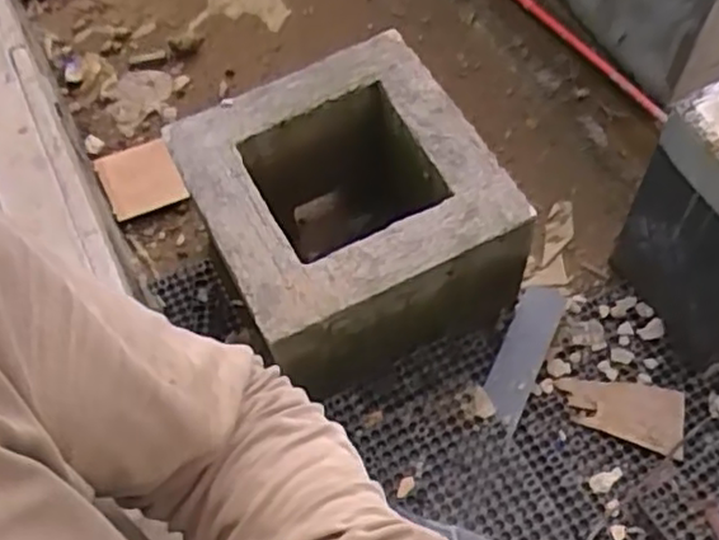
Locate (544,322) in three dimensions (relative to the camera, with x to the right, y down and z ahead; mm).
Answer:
(381, 108, 1559)

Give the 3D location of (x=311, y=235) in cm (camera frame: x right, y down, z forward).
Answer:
(-11.5, -8.2, 188.3)

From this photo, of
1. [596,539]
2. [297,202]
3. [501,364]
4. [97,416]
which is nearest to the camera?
[97,416]

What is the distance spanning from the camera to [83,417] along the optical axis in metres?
0.281

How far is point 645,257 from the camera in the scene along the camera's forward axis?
4.856 feet

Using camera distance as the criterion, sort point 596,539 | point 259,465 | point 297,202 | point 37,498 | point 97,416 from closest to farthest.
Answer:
point 37,498 < point 97,416 < point 259,465 < point 596,539 < point 297,202

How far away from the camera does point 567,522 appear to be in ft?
4.421

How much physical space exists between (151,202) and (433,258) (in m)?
0.817

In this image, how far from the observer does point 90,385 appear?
11.18 inches

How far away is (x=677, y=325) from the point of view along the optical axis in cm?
149.2

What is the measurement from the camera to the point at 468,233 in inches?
50.61

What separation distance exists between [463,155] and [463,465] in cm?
56.3

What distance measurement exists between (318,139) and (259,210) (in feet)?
0.750

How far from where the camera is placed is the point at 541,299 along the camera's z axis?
1.602 metres

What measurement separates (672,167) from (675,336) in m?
0.380

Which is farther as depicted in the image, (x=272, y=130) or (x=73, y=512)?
(x=272, y=130)

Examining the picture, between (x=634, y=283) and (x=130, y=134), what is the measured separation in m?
1.238

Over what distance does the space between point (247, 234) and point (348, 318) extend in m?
0.231

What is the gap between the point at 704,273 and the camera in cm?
137.2

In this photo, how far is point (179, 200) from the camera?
5.847 ft

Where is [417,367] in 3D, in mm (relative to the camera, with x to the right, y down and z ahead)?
(117, 197, 1518)

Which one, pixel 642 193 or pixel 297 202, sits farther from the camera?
pixel 297 202

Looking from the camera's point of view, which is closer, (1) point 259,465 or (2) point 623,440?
(1) point 259,465
